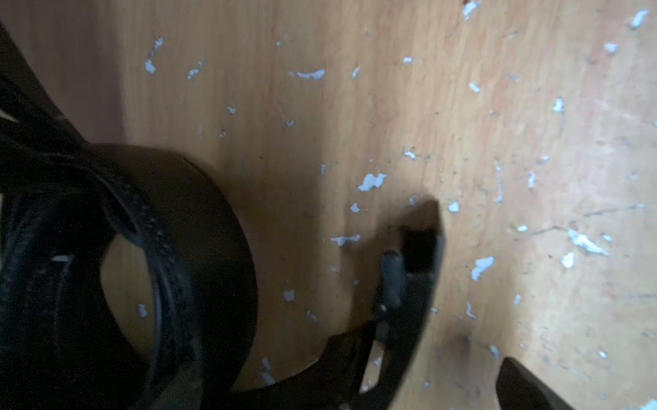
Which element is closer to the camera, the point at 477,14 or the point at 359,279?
the point at 477,14

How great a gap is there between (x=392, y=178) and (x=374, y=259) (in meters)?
0.030

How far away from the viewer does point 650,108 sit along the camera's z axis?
0.278 feet

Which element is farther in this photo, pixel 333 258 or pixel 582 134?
pixel 333 258

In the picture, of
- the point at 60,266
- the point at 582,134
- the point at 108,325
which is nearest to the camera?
the point at 582,134

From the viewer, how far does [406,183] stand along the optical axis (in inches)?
4.26

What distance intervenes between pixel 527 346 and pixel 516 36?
98 mm

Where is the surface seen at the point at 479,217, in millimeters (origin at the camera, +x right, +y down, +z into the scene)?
(52, 4, 103)

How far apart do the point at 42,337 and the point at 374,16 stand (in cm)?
18.7

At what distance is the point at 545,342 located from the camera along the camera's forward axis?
10.4 centimetres

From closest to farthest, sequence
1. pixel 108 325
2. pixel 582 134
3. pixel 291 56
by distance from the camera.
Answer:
1. pixel 582 134
2. pixel 291 56
3. pixel 108 325

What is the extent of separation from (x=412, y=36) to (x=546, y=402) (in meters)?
0.103

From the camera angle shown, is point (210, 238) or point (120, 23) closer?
point (210, 238)

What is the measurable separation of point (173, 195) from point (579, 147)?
13.4 cm

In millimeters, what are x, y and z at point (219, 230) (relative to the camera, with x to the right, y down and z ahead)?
(-42, 9, 117)

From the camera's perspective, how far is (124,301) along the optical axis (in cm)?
15.9

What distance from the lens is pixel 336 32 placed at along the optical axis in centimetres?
10.6

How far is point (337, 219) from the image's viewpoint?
0.118m

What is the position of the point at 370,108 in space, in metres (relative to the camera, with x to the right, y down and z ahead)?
(0.015, -0.033, 0.108)

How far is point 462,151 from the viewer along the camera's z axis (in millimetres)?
101

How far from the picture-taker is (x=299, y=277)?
127 millimetres

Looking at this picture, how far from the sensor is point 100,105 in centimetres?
14.2
